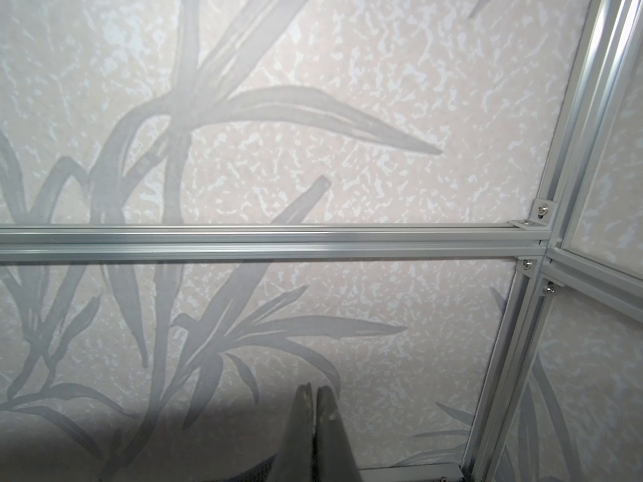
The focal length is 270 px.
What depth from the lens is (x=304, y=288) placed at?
1.165 ft

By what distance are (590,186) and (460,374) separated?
287mm

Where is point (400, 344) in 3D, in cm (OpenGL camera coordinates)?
(11.4, -14.2, -40.0)

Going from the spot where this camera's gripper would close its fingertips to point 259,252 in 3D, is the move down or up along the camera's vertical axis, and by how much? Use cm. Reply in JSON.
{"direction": "up", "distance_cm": 3.9}

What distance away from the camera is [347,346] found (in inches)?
15.39

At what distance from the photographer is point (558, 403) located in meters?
0.349

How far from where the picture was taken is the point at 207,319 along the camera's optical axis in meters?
0.353

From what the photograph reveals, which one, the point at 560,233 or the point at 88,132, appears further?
the point at 560,233

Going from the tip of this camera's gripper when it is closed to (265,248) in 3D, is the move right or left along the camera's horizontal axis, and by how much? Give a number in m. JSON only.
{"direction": "left", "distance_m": 0.056}

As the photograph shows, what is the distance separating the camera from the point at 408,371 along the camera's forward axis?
1.366 ft

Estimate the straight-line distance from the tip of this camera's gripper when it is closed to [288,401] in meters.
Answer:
0.365

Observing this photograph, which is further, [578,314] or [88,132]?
[578,314]

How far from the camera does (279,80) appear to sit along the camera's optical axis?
277mm

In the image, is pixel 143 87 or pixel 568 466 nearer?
pixel 143 87

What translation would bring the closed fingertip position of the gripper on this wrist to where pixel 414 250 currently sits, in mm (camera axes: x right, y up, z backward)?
(109, 41, -216)

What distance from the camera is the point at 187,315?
1.141ft

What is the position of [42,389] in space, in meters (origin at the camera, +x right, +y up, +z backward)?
(-0.385, -0.191, -0.355)

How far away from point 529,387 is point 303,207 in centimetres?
39.2

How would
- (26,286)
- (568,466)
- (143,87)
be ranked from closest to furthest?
(143,87) < (26,286) < (568,466)

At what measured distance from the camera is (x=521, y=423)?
0.402m

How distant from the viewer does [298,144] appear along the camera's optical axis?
0.978 feet

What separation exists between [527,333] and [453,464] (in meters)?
0.265

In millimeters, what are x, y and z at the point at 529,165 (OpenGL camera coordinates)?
(245, 83, -333)

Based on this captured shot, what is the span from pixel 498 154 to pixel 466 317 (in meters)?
0.210

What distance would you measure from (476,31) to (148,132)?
0.350 metres

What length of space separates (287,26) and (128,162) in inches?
8.25

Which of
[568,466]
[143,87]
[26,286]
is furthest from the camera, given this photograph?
[568,466]
